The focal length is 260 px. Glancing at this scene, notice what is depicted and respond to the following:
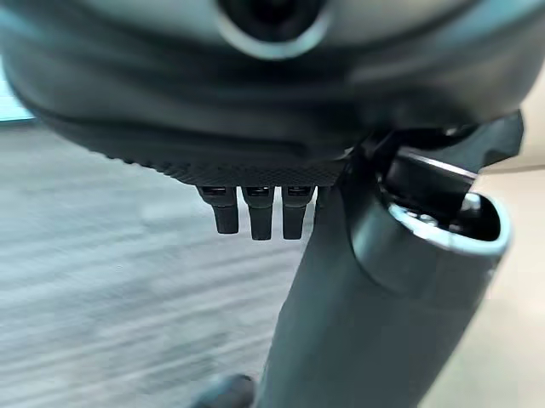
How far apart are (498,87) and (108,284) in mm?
776

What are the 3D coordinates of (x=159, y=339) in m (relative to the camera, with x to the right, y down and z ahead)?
(-0.277, 0.278, 0.572)

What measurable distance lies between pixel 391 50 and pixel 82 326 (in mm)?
767

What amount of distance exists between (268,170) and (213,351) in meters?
0.601

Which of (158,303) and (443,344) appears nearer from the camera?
(443,344)

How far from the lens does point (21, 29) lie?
0.045m

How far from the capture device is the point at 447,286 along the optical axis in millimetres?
57

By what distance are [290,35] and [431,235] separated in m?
0.048

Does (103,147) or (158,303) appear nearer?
(103,147)

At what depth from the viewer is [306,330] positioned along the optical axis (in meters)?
0.082

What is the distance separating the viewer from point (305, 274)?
0.083 metres

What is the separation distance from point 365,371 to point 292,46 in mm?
83

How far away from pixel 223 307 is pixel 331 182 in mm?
603

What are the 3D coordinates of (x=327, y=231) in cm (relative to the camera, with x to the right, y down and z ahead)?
(1.2, 0.5, 7.4)

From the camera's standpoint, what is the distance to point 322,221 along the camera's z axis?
78 mm

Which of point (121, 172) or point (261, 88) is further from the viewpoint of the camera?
point (121, 172)

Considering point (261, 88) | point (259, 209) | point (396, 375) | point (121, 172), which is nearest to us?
point (261, 88)

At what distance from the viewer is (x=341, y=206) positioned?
6.9 centimetres

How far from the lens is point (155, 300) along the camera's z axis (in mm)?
618

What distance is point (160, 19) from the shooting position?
0.146 ft

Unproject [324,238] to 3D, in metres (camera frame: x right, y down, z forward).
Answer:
(0.012, 0.007, 0.076)

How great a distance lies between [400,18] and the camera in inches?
1.76

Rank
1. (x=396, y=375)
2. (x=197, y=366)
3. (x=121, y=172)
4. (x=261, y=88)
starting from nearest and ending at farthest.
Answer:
(x=261, y=88)
(x=396, y=375)
(x=197, y=366)
(x=121, y=172)
